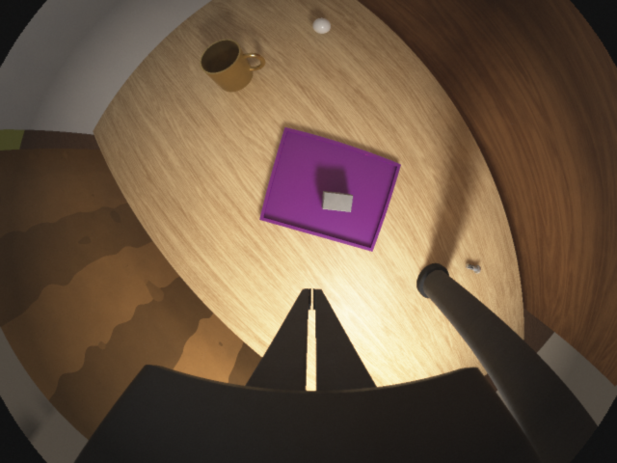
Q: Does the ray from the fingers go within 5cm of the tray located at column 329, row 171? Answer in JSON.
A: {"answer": false}
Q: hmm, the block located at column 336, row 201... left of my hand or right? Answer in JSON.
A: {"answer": "right"}
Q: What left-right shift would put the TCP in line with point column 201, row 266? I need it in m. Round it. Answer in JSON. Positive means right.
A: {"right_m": -0.26}
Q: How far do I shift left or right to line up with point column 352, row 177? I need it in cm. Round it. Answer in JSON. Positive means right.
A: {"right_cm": 8}
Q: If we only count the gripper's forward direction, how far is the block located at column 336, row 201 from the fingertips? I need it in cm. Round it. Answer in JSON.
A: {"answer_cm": 26}
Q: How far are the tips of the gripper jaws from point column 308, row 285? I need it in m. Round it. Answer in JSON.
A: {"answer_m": 0.35}
